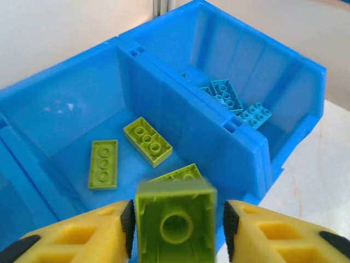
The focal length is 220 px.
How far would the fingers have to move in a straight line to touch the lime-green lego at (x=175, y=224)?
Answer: 0.6cm
